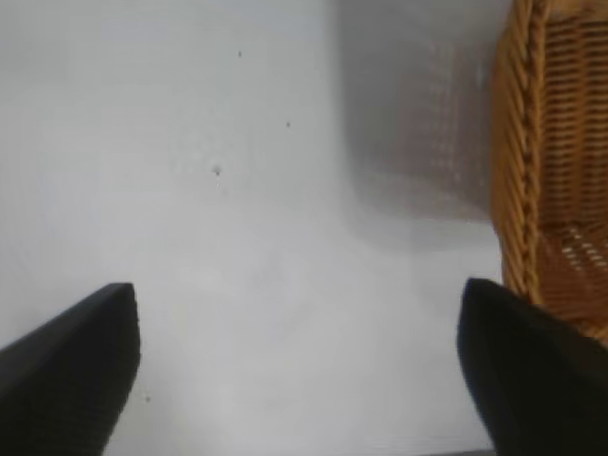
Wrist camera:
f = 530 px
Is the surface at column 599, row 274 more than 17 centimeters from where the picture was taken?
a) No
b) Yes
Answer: b
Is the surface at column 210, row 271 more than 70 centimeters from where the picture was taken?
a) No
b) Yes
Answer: a
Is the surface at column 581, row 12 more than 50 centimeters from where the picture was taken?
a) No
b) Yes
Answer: a
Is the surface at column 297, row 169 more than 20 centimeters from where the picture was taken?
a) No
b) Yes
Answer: b
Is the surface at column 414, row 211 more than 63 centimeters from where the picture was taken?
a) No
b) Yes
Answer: a
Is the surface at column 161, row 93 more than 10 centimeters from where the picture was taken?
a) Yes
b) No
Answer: a
